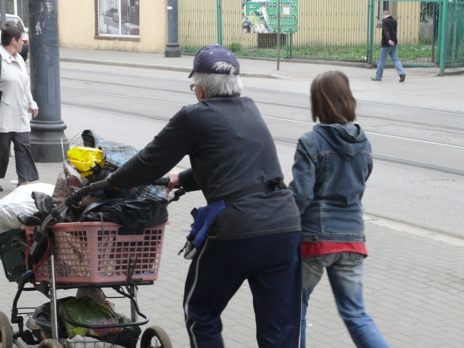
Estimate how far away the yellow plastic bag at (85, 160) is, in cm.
867.2
